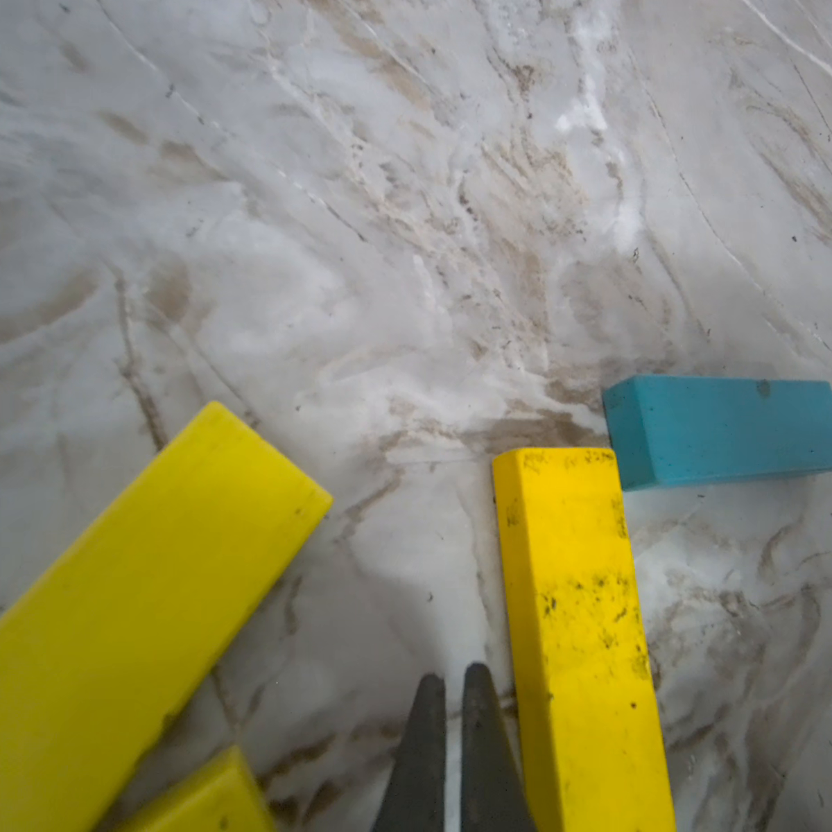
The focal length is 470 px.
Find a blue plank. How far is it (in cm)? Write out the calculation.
Pixel: (722, 429)
Edge pixels: (722, 378), (731, 481)
Apparent size = √((731 − 722)² + (481 − 378)²) = 103 px
True size ≈ 3.0 cm
Depth = focal length × true size / apparent size = 470 × 3.0 / 103 = 13.7 cm
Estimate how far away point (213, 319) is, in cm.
10.6
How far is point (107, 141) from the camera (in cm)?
10.6
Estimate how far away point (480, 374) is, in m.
0.128
